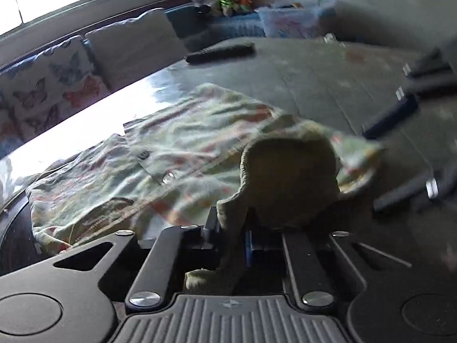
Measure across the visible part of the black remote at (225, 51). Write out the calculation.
Real size: about 16.2 cm
Edges: (185, 59), (254, 47)
Size in pixels = sqrt((254 - 185)^2 + (59 - 47)^2) = 70 px
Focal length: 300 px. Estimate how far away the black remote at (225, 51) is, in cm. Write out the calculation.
Distance = focal length * real size / size in pixels = 300 * 16.2 / 70 = 69.4 cm
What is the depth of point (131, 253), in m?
0.08
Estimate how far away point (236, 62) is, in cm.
59.1
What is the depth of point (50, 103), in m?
1.44
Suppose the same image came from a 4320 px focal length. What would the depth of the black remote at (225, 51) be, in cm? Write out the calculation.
Distance = focal length * real size / size in pixels = 4320 * 16.2 / 70 = 999.8 cm
